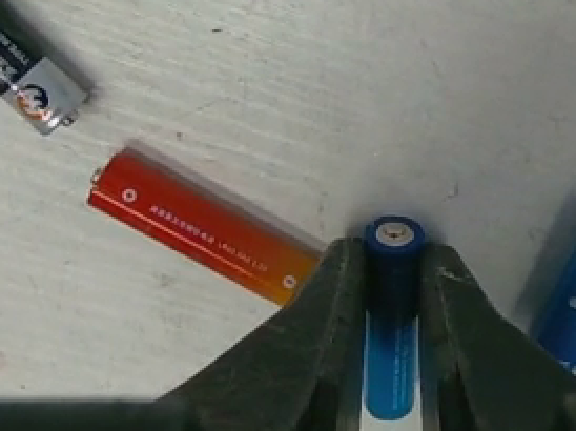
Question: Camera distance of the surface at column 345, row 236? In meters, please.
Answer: 0.150

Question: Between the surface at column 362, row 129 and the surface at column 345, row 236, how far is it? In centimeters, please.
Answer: 2.3

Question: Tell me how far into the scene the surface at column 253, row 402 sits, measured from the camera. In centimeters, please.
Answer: 7.9

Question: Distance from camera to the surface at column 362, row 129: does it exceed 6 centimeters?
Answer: Yes

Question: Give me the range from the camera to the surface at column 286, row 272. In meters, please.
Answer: 0.151

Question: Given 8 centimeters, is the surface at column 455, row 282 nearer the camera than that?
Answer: No

